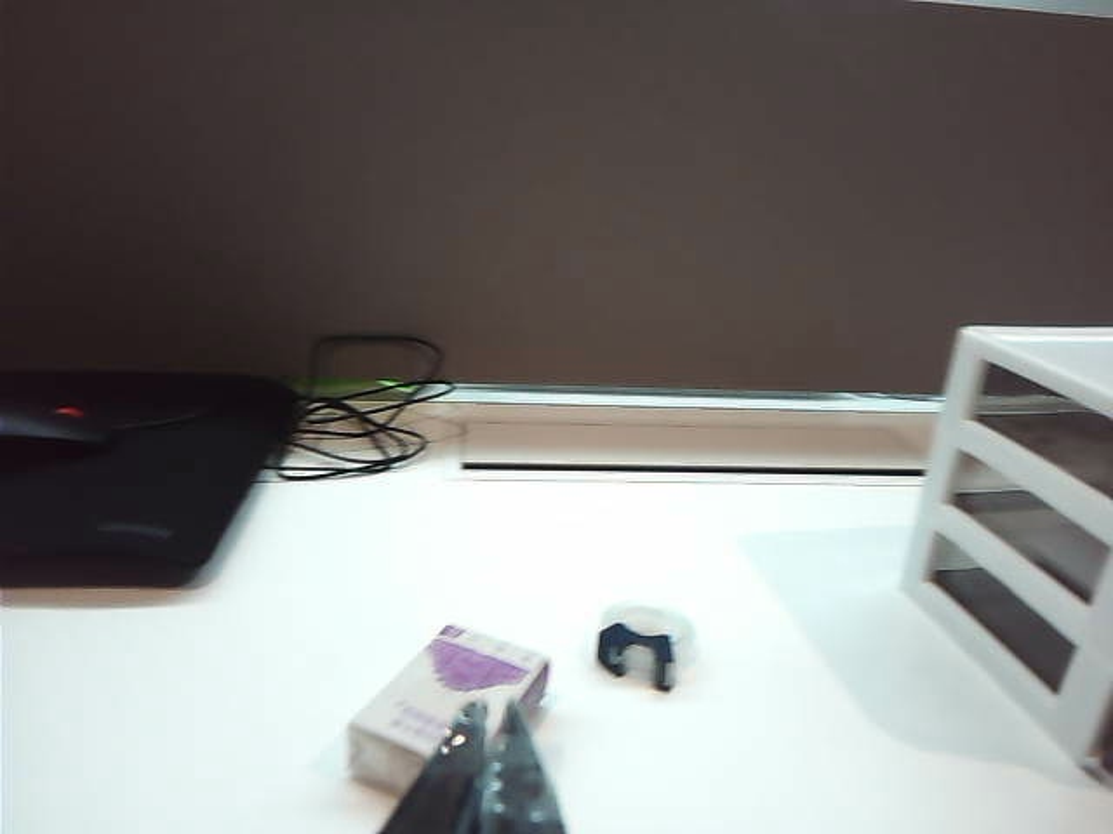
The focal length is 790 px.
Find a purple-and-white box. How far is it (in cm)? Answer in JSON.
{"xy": [461, 668], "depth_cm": 33.5}
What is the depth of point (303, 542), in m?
0.473
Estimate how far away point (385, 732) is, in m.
0.299
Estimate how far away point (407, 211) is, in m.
0.623
